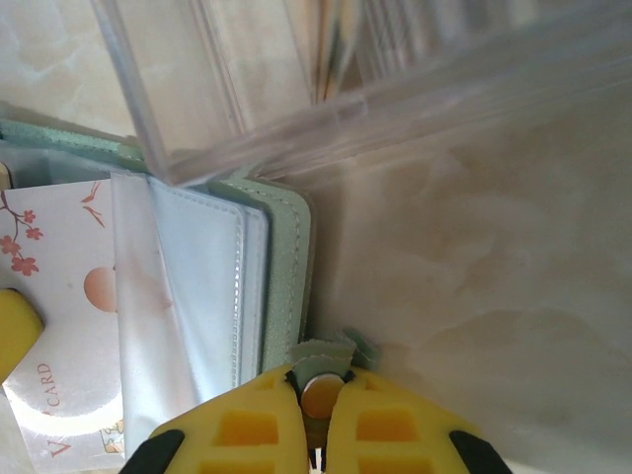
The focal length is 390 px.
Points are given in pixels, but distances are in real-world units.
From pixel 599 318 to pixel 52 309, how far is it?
0.424 ft

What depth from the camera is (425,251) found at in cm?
7.9

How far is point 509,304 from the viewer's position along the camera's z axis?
7.5 cm

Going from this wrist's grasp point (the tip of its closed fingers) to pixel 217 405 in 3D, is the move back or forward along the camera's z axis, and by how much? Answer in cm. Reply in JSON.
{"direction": "back", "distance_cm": 2.2}

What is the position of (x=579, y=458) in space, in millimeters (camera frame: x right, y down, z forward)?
(54, 45, 79)

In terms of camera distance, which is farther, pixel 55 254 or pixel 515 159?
pixel 55 254

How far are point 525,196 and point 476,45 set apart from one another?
0.090ft

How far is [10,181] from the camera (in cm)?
10.6

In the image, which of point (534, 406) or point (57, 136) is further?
point (57, 136)

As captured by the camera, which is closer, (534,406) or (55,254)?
(534,406)

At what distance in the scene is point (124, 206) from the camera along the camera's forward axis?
9.5 centimetres

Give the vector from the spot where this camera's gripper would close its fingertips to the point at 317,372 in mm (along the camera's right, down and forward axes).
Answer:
(0, -8, -12)

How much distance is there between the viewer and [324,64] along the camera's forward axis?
7.6 centimetres

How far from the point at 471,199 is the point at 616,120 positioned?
25 mm

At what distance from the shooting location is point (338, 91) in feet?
0.250

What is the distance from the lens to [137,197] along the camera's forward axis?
0.094m

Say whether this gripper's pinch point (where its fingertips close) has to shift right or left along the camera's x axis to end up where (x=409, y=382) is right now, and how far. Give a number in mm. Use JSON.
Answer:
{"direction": "right", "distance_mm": 21}

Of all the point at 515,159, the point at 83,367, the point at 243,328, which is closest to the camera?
the point at 515,159

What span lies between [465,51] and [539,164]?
0.023 meters

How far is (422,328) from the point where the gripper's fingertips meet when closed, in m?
0.029

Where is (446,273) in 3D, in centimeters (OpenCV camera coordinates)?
(2.6, 0.6, 7.8)

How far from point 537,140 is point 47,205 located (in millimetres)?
110

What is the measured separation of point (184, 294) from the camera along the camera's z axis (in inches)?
3.78

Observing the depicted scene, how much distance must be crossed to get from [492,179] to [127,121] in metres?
0.087

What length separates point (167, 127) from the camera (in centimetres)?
9.5

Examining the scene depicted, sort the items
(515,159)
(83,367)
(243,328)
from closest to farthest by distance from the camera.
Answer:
(515,159) < (243,328) < (83,367)

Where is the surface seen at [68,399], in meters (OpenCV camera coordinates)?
(-0.076, 0.049, 0.118)
